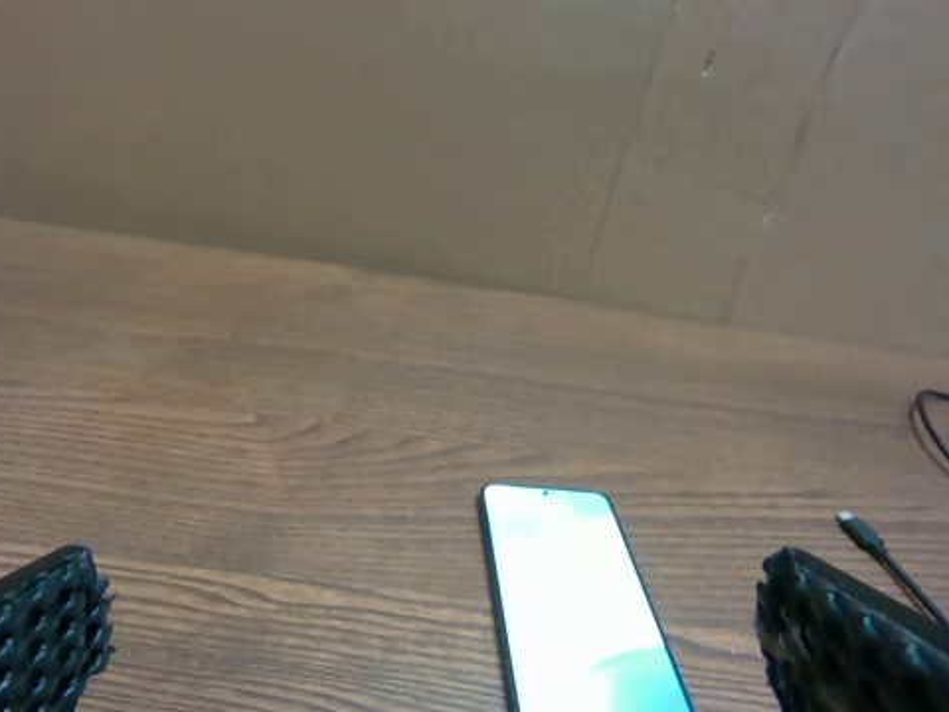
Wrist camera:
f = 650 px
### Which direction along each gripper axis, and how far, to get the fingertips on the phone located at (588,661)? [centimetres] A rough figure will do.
right: 7 cm / down: 17 cm / forward: 12 cm

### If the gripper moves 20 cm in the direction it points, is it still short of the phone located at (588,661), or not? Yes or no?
no

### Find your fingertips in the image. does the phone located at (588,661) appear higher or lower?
lower

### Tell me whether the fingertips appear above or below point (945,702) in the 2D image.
above

